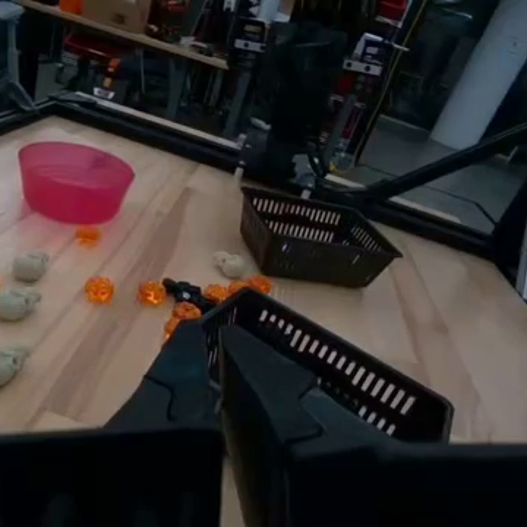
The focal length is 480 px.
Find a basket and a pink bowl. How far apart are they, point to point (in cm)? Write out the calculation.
Basket: at (393, 403), depth ~ 30.7 cm
Pink bowl: at (84, 191), depth ~ 45.0 cm
Offset in the image plane ~ 28.4 cm
Depth offset = 45.0 - 30.7 = 14.3 cm
Straight-line distance = sqrt(offset in the image plane**2 + depth offset**2) = sqrt(28.4**2 + 14.3**2) = 31.8 cm
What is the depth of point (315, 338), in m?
0.33
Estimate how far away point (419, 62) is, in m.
4.87
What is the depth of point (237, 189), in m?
0.68
